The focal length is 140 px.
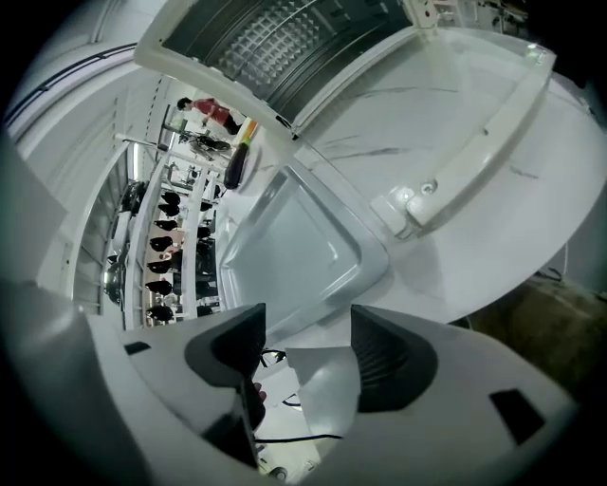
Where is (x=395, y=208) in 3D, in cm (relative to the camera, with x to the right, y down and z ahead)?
(4.9, -1.7, 7.1)

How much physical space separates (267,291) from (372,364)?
0.187m

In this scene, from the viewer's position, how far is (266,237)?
244mm

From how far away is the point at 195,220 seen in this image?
3.443 ft

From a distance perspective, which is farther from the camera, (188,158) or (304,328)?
(188,158)

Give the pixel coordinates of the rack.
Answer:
(252, 37)

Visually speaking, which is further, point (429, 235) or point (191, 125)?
point (191, 125)

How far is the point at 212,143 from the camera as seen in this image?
2.888m

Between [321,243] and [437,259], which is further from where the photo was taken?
[321,243]

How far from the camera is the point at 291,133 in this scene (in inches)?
7.76

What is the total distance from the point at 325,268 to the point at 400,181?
118 millimetres

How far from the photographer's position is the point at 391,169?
124 millimetres

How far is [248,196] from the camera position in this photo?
31.7 centimetres

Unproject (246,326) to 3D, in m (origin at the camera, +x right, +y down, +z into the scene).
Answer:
(-0.032, 0.047, 0.066)

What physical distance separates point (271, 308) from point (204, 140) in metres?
4.510

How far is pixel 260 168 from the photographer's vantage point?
305 mm

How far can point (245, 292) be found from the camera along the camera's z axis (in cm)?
26.6

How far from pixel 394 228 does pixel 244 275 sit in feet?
0.927
